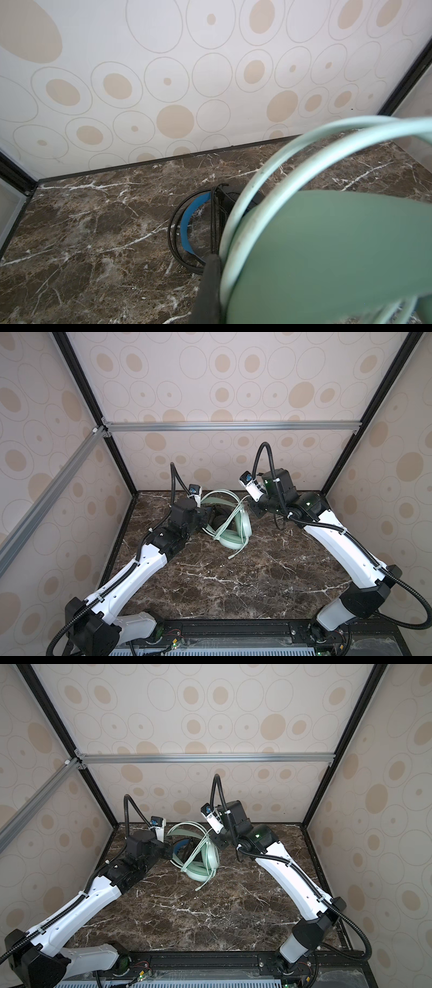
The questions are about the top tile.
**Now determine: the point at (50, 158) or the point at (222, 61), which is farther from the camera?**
point at (50, 158)

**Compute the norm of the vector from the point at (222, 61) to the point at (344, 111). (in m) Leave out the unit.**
0.490

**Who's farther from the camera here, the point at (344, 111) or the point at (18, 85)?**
point at (344, 111)

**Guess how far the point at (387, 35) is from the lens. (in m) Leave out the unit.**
0.466

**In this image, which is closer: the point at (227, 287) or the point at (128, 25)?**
point at (227, 287)

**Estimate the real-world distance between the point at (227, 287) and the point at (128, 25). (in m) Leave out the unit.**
0.442

